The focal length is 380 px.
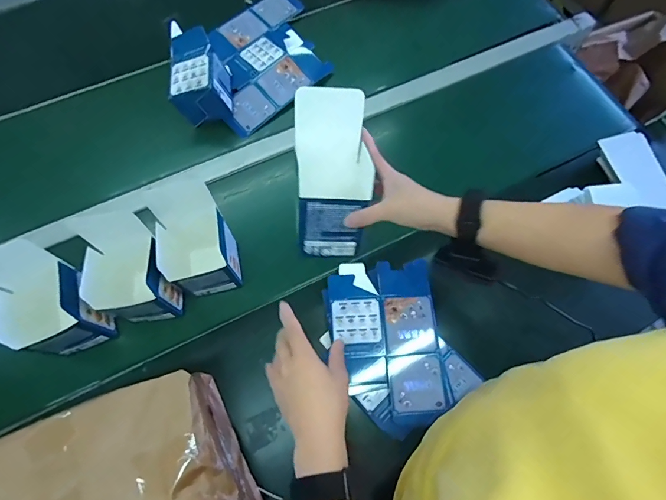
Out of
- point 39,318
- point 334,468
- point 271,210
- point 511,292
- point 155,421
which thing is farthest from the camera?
point 271,210

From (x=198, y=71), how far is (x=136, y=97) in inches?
16.02

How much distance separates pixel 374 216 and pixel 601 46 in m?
1.028

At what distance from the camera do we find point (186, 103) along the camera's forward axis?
64.9 centimetres

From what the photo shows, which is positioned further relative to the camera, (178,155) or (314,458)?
(178,155)

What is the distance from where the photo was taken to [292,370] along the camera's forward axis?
0.377 meters

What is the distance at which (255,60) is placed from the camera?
2.374ft

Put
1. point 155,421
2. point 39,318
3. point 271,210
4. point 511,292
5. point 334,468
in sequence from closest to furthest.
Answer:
point 334,468 → point 155,421 → point 39,318 → point 511,292 → point 271,210

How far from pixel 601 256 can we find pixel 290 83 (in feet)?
1.927

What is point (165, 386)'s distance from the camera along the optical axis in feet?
1.470

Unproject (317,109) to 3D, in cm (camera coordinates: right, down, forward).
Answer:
(-1.7, -15.8, 42.5)

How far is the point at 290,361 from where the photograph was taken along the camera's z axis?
38.3 cm

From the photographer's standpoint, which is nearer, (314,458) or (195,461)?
(314,458)

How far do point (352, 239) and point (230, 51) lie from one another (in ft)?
1.681

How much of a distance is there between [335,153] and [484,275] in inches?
8.76

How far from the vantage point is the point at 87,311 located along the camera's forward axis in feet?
1.716

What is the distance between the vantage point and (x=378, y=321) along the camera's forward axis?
572 millimetres

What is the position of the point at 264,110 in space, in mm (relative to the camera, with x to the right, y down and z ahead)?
(-128, -260, 708)

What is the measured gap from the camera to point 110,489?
0.430 meters

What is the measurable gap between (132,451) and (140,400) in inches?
2.22

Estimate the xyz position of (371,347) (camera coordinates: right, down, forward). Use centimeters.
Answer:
(5.7, 14.5, 56.1)

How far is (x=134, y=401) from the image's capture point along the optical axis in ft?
1.472

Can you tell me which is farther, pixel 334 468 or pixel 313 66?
pixel 313 66
